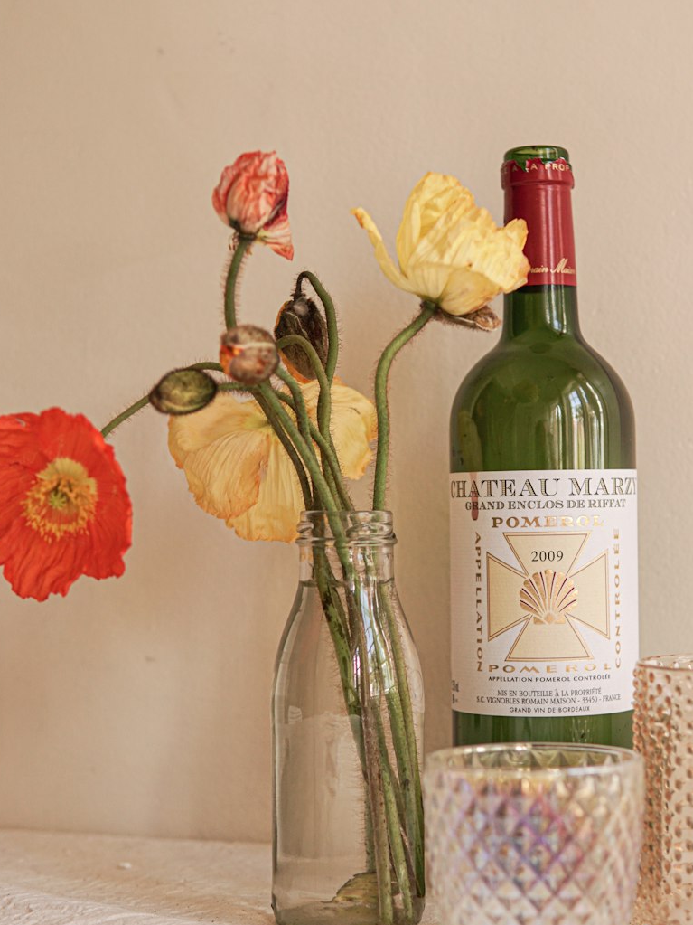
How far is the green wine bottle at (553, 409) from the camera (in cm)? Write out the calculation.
Edges: (545, 147), (542, 742)
True span ~ 30.1 cm
Span in pixels = sqrt((545 - 542)**2 + (742 - 147)**2) = 595 px
Focal length ~ 1290 px
Depth = focal length * true span / span in pixels = 1290 * 30.1 / 595 = 65.3 cm
